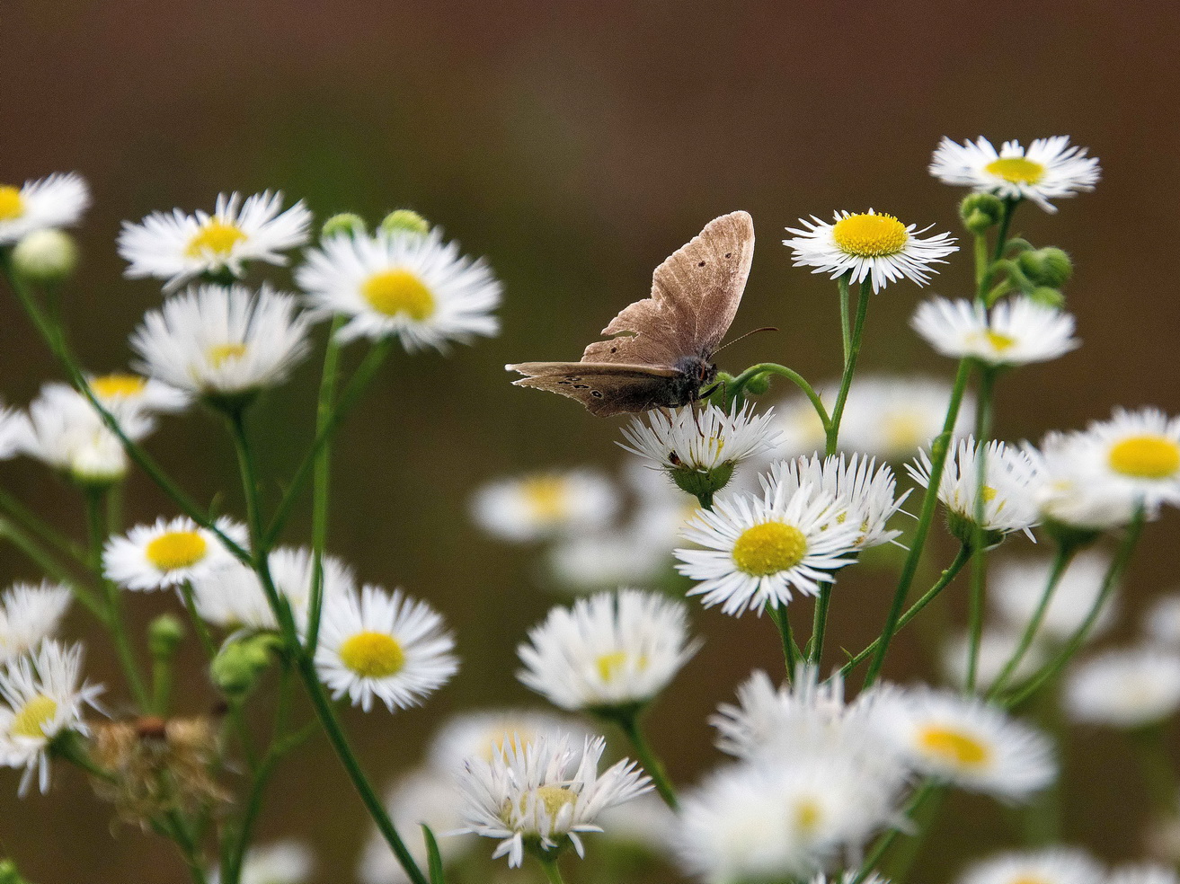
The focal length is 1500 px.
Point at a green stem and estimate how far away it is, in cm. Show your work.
Position in the image: (924, 522)
Edges: (867, 686), (967, 358)
Size in pixels = √((967 − 867)² + (686 − 358)²) = 343 px
Real size ≈ 3.2 cm
Depth = focal length × real size / size in pixels = 1500 × 3.2 / 343 = 14.0 cm
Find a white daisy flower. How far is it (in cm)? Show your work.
Position in the image: (401, 289)
Edges: (298, 270), (498, 305)
Size in pixels = √((498 − 298)² + (305 − 270)²) = 203 px
Real size ≈ 2.0 cm
Depth = focal length × real size / size in pixels = 1500 × 2.0 / 203 = 14.8 cm
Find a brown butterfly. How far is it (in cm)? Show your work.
Position in the image: (662, 330)
Edges: (581, 402), (751, 243)
Size in pixels = √((751 − 581)² + (402 − 243)²) = 233 px
Real size ≈ 3.0 cm
Depth = focal length × real size / size in pixels = 1500 × 3.0 / 233 = 19.3 cm
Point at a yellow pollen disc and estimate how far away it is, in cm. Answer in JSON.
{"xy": [870, 235], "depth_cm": 16.9}
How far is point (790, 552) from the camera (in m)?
0.148
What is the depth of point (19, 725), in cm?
14.9
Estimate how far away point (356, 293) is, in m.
0.142
